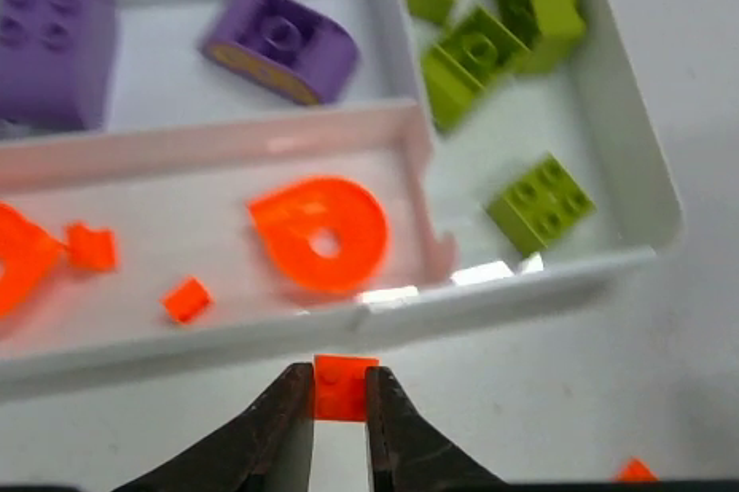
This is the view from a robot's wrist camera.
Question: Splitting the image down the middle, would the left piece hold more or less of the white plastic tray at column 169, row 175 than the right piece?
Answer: more

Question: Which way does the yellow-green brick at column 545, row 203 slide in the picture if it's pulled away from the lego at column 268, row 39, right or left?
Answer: right

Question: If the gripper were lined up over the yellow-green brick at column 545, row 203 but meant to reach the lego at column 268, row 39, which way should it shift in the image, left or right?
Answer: left

